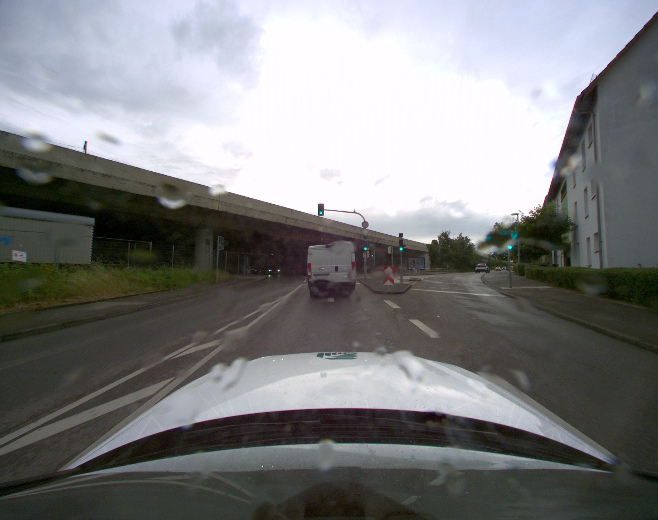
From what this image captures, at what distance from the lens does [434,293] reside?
37.7 feet

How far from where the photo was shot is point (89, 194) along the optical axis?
1636 centimetres

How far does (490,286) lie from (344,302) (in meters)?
11.9

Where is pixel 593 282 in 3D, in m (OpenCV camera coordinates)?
(10.53, 0.95, 9.98)

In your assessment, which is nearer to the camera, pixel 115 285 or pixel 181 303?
pixel 181 303

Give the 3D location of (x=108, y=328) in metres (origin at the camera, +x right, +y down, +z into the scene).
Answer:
(-5.33, 1.64, 5.82)

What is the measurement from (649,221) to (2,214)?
89.0ft

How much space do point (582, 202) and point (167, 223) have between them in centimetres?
3032

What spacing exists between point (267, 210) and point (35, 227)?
1493 cm

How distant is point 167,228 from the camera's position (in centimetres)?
2454

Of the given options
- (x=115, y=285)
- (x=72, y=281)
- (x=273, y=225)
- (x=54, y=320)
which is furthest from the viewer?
(x=273, y=225)

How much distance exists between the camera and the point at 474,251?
241ft

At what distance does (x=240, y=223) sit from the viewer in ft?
80.4

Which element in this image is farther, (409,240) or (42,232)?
(409,240)

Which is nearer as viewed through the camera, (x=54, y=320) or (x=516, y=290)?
(x=54, y=320)

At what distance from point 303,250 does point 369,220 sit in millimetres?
31673

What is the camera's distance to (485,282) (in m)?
18.6

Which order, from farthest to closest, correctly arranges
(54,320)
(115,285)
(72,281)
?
(115,285) → (72,281) → (54,320)

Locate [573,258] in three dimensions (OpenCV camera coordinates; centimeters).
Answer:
(1788, -2, 1838)

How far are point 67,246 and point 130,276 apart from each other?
4.04 meters

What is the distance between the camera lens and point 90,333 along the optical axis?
17.8 ft

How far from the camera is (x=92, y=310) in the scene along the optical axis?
23.9 ft

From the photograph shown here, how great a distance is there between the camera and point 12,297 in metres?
6.82
